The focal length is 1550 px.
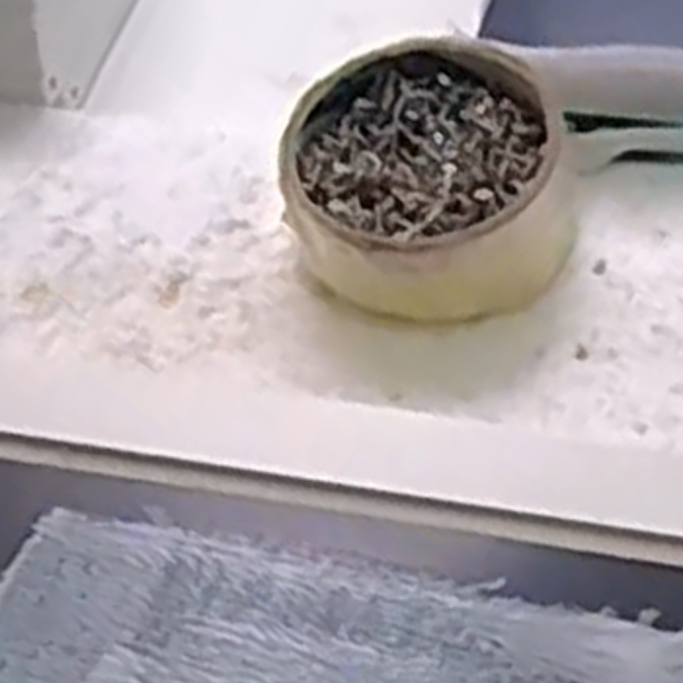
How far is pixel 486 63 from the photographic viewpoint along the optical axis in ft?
1.57

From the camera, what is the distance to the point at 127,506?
16.66 inches

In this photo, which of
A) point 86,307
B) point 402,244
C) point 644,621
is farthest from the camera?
point 86,307

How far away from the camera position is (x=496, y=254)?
44.8cm

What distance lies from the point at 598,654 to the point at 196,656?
0.329ft

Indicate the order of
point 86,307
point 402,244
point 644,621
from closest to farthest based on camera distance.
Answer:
point 644,621, point 402,244, point 86,307

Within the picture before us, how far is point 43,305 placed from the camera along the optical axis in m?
0.49

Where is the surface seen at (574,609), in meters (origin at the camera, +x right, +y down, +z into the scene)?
(0.058, 0.067, 0.382)

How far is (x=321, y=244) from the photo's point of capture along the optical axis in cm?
44.9

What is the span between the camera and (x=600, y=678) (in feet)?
1.20

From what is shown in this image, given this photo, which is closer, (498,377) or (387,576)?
(387,576)

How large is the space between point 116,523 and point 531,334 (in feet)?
0.44

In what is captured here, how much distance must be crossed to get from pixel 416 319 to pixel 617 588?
111mm

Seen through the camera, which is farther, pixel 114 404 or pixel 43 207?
pixel 43 207

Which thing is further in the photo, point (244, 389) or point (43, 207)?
point (43, 207)

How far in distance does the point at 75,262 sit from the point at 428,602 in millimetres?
178

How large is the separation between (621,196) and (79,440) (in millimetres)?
185

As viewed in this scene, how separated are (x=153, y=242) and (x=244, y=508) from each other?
0.395ft

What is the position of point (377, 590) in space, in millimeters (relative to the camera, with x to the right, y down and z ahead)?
(9, 64, 396)

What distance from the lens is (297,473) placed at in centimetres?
42.1

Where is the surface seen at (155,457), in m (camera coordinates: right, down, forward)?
(-0.052, 0.033, 0.436)

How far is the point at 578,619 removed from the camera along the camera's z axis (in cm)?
37.9

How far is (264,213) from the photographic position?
511 millimetres
